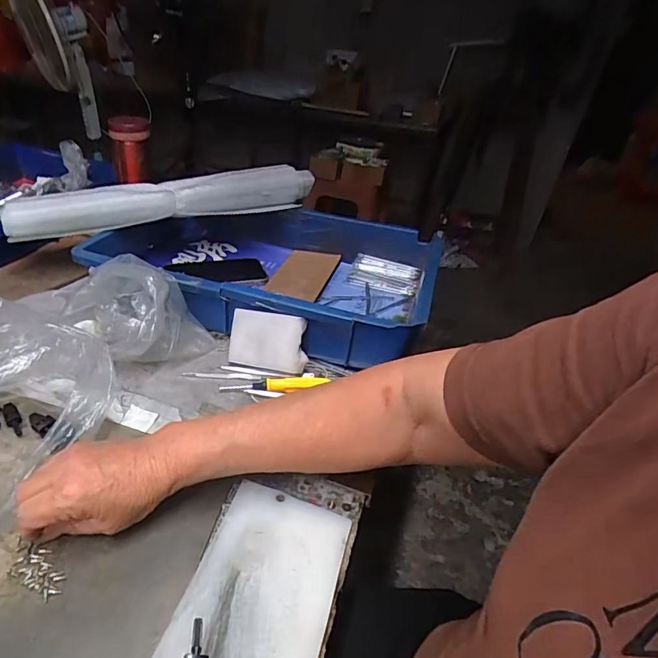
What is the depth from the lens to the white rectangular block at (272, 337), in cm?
50.5
